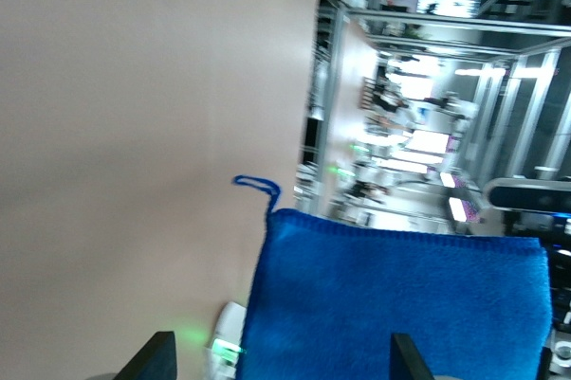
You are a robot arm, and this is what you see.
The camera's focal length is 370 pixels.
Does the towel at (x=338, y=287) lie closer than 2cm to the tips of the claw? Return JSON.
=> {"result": false}
